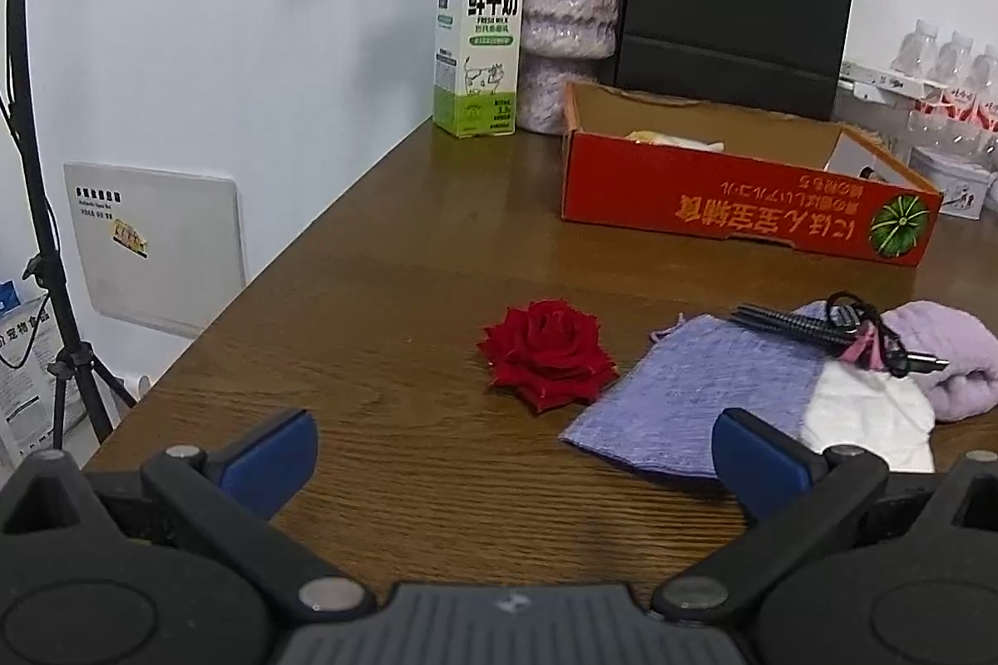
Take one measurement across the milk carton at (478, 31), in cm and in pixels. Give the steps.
True size ≈ 9.2 cm
Edges: (436, 29), (521, 33)
Size in the image = √((521 - 436)² + (33 - 29)²) = 85 px
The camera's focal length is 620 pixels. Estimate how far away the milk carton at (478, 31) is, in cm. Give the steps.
Distance from the camera = focal length × true size / size in the image = 620 × 9.2 / 85 = 67.1 cm
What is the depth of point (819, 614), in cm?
5.2
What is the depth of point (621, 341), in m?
0.34
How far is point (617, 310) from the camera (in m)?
0.37
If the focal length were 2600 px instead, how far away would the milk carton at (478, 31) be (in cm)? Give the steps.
Distance from the camera = focal length × true size / size in the image = 2600 × 9.2 / 85 = 281.4 cm
